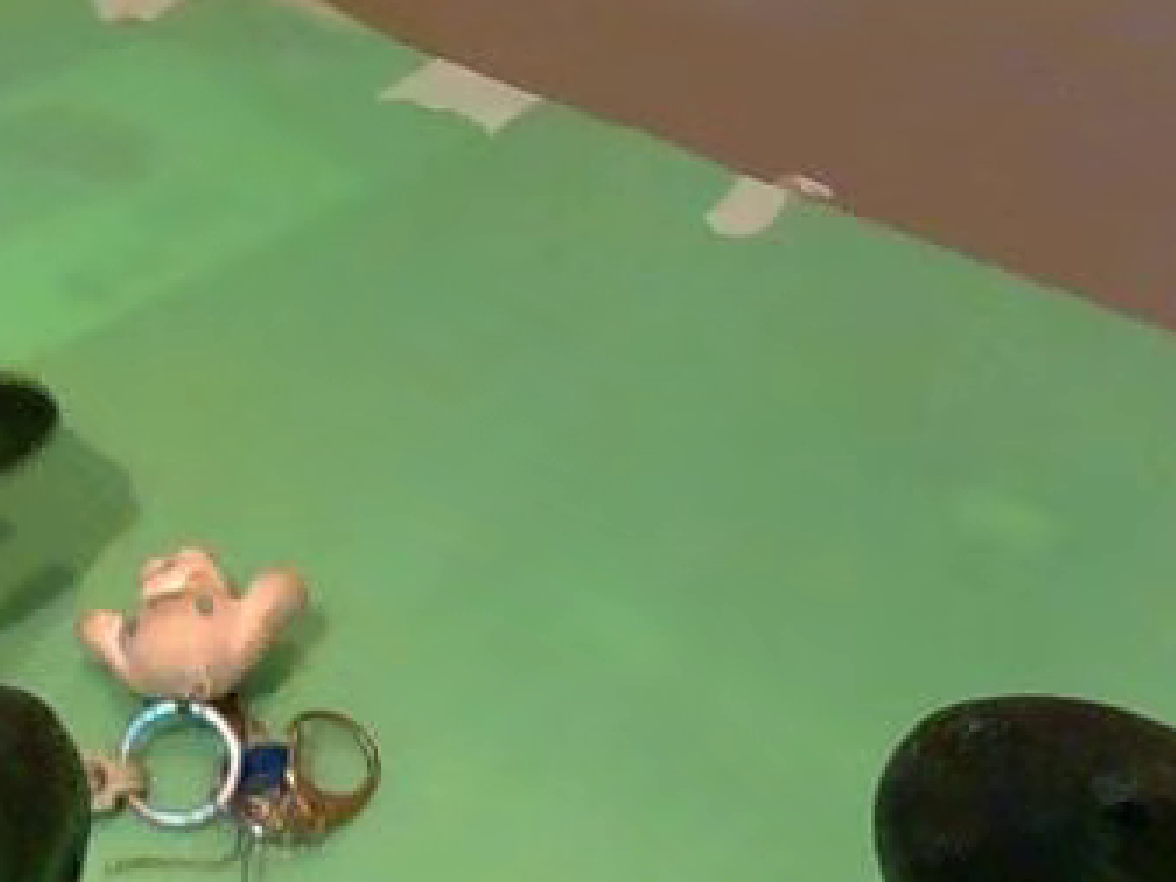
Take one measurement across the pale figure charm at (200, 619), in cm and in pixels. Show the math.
Physical size ≈ 3.6 cm
Opposite edges: (148, 563), (251, 673)
Size in the image = √((251 − 148)² + (673 − 563)²) = 151 px
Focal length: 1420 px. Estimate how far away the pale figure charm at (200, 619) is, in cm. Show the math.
Depth = focal length × physical size / size in the image = 1420 × 3.6 / 151 = 33.9 cm
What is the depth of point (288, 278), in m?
0.436
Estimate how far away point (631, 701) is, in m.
0.338
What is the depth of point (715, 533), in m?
0.375
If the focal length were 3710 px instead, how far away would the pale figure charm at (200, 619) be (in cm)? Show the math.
Depth = focal length × physical size / size in the image = 3710 × 3.6 / 151 = 88.5 cm
